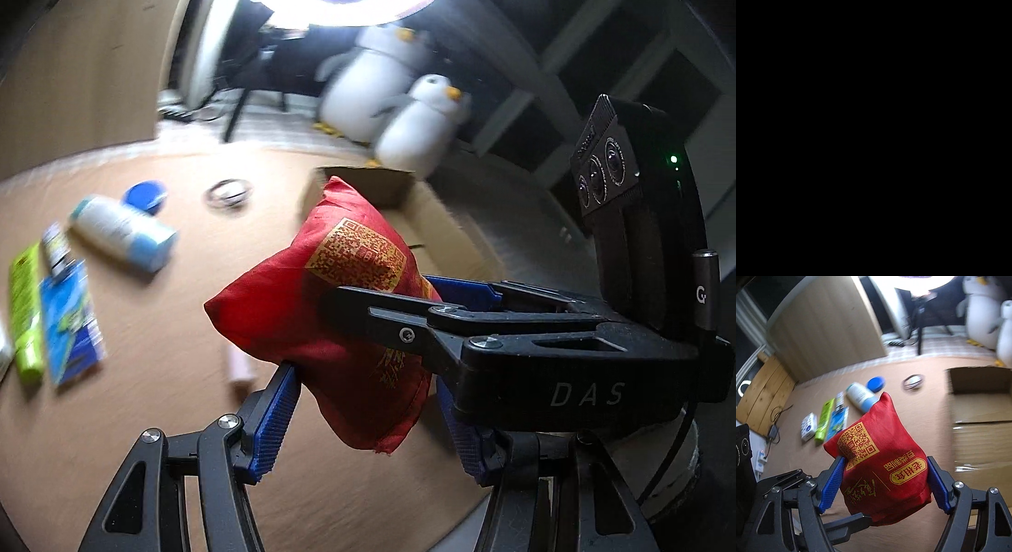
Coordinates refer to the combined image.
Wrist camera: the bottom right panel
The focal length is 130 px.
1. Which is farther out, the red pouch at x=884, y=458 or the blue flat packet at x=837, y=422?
The blue flat packet
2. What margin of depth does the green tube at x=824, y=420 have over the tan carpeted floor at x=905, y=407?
81mm
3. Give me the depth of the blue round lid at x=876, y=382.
349mm
